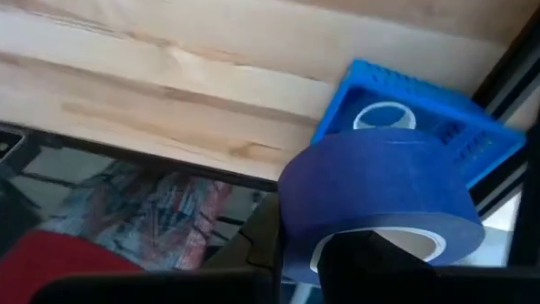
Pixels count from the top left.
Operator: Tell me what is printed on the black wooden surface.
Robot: The wooden surface is light tan, not black, with no visible print.
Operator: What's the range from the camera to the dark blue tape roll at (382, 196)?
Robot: about 2.9 inches
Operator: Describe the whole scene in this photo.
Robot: A gripper with dark fingers is at a roll of blue tape, in front of a light wooden surface. Behind the roll is a bright blue plastic basket with another ring-shaped item in it. At the lower left there is something red beside a crinkled, shiny, clear-looking material.
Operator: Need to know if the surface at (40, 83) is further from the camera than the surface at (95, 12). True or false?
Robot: true
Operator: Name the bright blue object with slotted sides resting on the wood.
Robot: It is a plastic basket.
